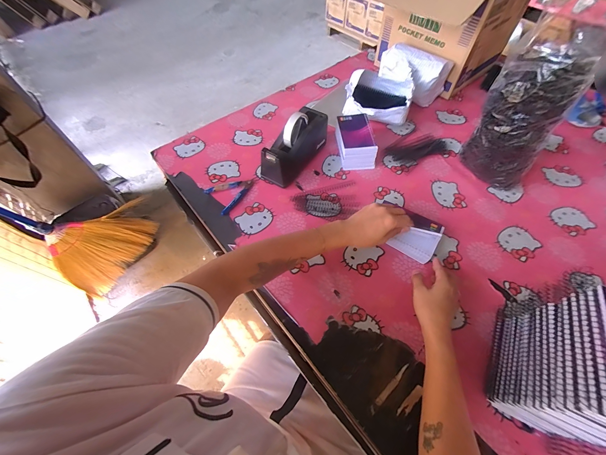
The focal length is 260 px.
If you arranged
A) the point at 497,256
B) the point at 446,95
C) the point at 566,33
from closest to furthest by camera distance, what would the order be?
the point at 497,256
the point at 446,95
the point at 566,33

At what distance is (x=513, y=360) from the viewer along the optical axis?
38.9 centimetres

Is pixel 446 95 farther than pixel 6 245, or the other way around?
pixel 6 245

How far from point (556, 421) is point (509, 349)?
104mm

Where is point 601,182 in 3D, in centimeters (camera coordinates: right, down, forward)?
(75.6, -11.4, 66.5)

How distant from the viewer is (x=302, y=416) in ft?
1.744

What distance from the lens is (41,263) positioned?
108.2 centimetres

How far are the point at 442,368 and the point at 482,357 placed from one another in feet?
0.447

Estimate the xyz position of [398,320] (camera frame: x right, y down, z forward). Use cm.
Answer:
(17.5, 17.0, 48.3)

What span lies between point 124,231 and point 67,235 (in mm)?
230

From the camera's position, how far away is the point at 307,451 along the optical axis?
46.6cm

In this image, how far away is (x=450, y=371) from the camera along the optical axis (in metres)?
0.366

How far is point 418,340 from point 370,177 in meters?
0.388

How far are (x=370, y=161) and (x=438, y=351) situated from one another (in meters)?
0.456

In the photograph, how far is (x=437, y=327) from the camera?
1.321 ft

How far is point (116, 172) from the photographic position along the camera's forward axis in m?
2.134

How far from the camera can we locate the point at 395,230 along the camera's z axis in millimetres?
504

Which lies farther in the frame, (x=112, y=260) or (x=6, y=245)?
(x=112, y=260)

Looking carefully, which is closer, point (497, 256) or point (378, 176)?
point (497, 256)

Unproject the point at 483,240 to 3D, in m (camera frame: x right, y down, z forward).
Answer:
(0.392, 0.029, 0.570)

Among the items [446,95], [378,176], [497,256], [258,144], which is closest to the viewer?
[497,256]

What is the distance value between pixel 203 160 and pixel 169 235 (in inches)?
44.47

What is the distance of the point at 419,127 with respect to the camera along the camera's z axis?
0.779 metres
